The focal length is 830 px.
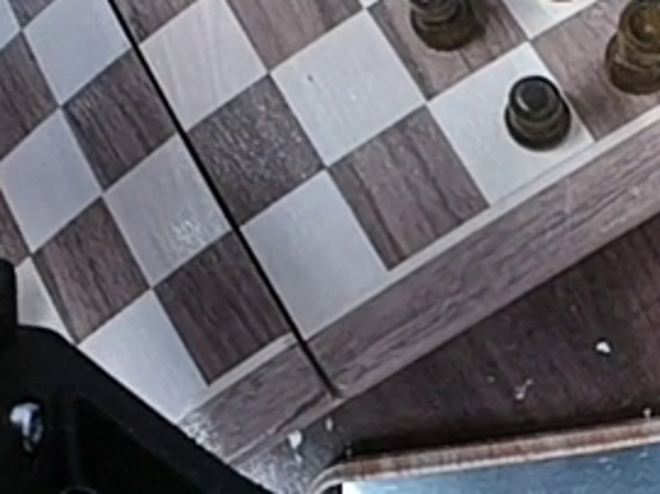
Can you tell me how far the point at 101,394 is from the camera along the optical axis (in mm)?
124

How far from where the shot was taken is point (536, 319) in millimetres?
218

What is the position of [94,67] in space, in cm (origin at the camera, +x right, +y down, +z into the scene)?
(-6.8, -5.2, 23.0)

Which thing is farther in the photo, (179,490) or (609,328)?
(609,328)

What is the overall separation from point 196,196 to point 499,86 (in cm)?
8.3

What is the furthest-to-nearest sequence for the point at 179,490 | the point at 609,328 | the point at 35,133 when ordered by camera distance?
1. the point at 35,133
2. the point at 609,328
3. the point at 179,490

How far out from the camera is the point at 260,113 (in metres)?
0.215

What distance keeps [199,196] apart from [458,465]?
0.097m

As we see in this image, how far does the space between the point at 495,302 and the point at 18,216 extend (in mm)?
140

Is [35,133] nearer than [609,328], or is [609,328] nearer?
[609,328]

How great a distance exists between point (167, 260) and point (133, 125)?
0.127 ft

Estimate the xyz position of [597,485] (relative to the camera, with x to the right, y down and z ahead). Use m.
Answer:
(0.072, 0.064, 0.209)

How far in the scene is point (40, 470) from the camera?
11.5 centimetres

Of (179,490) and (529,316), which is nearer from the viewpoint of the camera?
(179,490)

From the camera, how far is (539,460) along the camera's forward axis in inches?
8.42

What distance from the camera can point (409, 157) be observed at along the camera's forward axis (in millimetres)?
203

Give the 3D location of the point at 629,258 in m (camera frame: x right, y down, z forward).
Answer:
(0.079, 0.002, 0.211)

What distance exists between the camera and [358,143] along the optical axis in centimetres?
20.7

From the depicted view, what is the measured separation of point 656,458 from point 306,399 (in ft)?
0.311

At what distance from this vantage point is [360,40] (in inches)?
8.21

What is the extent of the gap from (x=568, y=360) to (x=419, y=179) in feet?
0.210

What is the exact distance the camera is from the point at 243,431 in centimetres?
21.2

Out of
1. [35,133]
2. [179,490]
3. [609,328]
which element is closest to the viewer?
[179,490]
